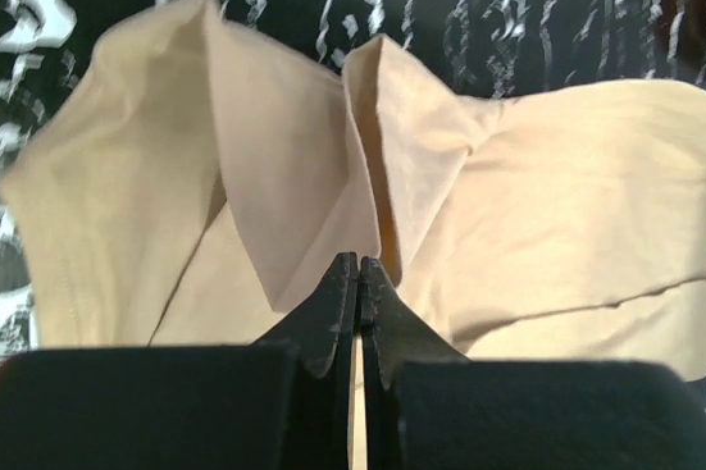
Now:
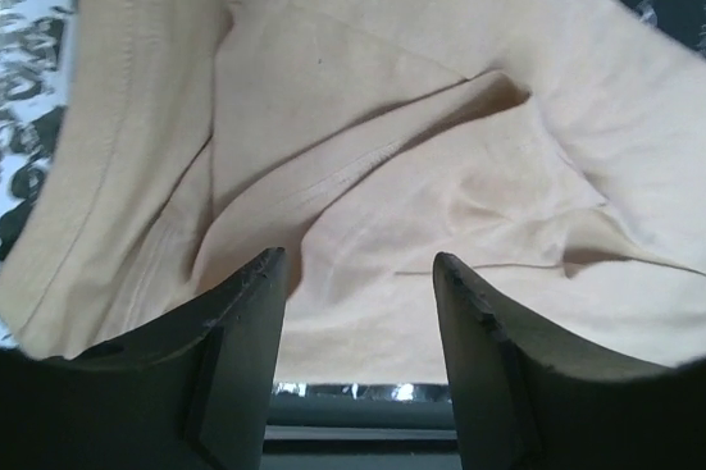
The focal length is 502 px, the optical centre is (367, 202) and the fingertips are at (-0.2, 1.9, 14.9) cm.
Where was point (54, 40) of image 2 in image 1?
[22, 326]
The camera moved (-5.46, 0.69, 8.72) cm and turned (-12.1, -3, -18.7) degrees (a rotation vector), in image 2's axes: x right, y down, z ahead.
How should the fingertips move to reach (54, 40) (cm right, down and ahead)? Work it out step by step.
In image 1: (22, 326)
Lens distortion: small
With the camera's turn undone = (22, 326) rotated by (12.1, 3, 18.7) degrees = (57, 110)
Shift in y = 110 - 40 = 70 px
Pixels from centre = 110 - 202 = -92 px
Depth = (focal length * move down - pixels from centre * move ahead) / shift = (502 * 0.69 - (-92) * 8.72) / 70 = (346.38 - (-802.24)) / 70 = 1148.62 / 70 = 16.4 cm
Right of the camera: about -10.4 cm
Down from the camera: about -5.4 cm
Offset = (right, down, depth) - fingertips = (-10.4, -5.4, 16.4) - (-0.2, 1.9, 14.9) = (-10.2, -7.3, 1.5) cm
If I closed now, would that point be between the fingertips? no
